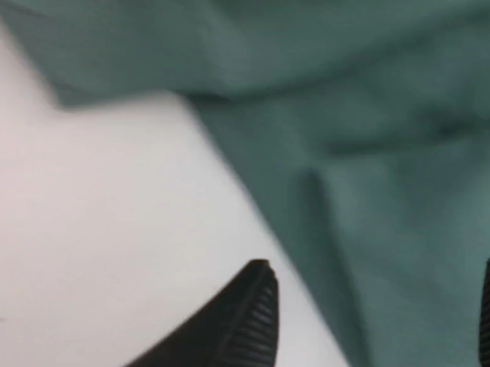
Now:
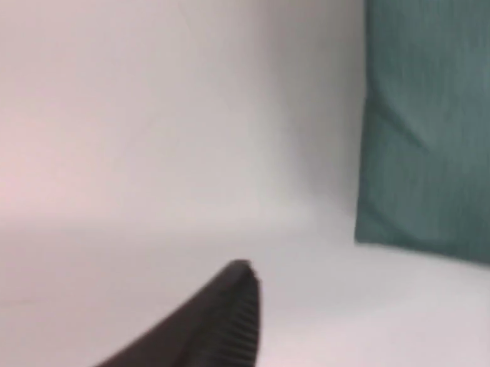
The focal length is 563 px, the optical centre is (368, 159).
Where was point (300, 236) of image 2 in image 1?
[15, 95]
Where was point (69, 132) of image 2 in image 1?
out of view
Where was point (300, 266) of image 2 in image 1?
[26, 120]
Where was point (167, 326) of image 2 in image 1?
on the gripper
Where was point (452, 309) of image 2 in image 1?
[136, 118]
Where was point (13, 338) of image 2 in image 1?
out of view
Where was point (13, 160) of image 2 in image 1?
out of view
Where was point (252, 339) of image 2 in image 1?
on the gripper
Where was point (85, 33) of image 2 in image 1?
out of view
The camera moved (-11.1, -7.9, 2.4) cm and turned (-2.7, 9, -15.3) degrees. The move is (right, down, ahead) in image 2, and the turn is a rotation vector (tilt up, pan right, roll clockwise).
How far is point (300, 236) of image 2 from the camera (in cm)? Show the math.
In image 1: (15, 95)
Lens distortion: small
With the camera's turn undone = (15, 95) rotated by (2.7, -9, 15.3) degrees = (-88, -57)
Disparity in x = -88 − 300 = -388 px
Pixels from centre = -88 − 368 = -456 px
Depth = (focal length × move right − pixels from centre × move ahead) ÷ disparity = (563 × (-11.1) − (-456) × 2.4) ÷ (-388) = (-6249.3 − (-1094.4)) ÷ (-388) = -5154.9 ÷ (-388) = 13.3 cm
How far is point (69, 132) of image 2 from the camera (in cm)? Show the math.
In image 1: out of view, so can't triangulate
Depth by eye ≈ 13.2 cm
